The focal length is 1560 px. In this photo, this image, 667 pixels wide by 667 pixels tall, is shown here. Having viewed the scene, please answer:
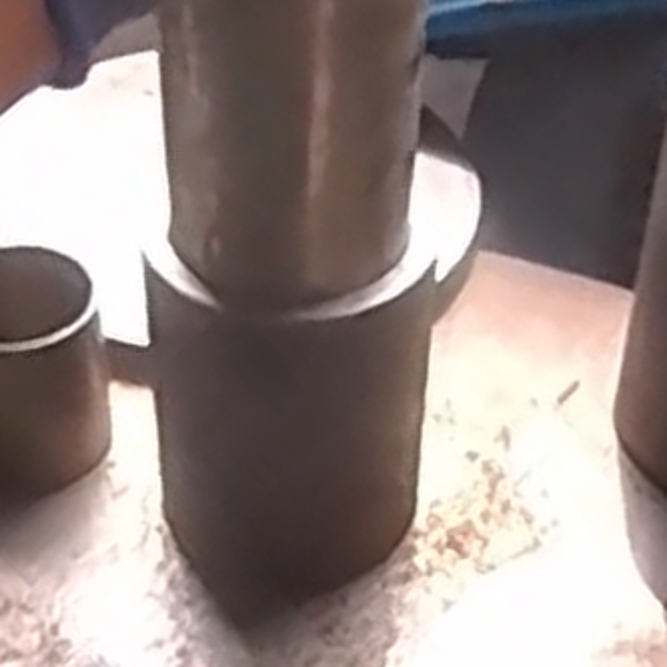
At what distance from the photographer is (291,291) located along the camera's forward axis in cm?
57.6

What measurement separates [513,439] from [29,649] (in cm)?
24.2

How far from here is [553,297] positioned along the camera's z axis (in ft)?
2.68

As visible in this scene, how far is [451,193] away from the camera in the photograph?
2.769ft

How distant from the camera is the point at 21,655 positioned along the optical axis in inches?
24.96

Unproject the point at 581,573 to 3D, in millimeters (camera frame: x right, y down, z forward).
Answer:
(108, 105, 671)

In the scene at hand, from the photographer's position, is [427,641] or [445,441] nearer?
[427,641]

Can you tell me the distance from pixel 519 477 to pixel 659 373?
0.263 ft

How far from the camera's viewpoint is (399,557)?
0.68 m

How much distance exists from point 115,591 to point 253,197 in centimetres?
20.0

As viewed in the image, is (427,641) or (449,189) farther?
(449,189)

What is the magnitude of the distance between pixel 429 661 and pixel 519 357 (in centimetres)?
19.8

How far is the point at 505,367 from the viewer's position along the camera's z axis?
0.77 meters

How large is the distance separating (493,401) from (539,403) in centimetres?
2.3

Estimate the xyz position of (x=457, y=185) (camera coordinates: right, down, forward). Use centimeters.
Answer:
(6.8, -8.0, 85.5)

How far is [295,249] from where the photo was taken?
1.859ft

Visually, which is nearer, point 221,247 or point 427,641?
point 221,247

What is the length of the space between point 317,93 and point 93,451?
254 mm

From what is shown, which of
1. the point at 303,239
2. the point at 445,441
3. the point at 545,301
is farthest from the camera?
the point at 545,301

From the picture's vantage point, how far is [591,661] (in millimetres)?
635

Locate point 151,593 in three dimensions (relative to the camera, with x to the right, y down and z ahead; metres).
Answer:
(-0.077, 0.110, 0.661)

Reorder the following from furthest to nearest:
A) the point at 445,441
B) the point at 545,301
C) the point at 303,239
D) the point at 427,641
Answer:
the point at 545,301 → the point at 445,441 → the point at 427,641 → the point at 303,239

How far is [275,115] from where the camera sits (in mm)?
534
